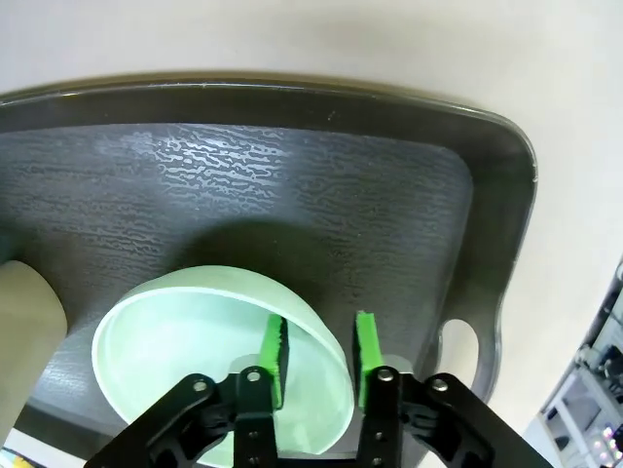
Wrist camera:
The mint green bowl at x=196, y=362 is less than 7 centimetres from camera, true? (yes/no)
No.

The spot at pixel x=591, y=278: more than 10 centimetres from the lens or not? (yes/no)
Yes.

Depth-wise, which is further back, the spot at pixel x=72, y=282 or the spot at pixel x=365, y=35?
Probably the spot at pixel x=72, y=282.

Distance of the spot at pixel x=84, y=383 from camera < 10 centimetres? (yes/no)
No.

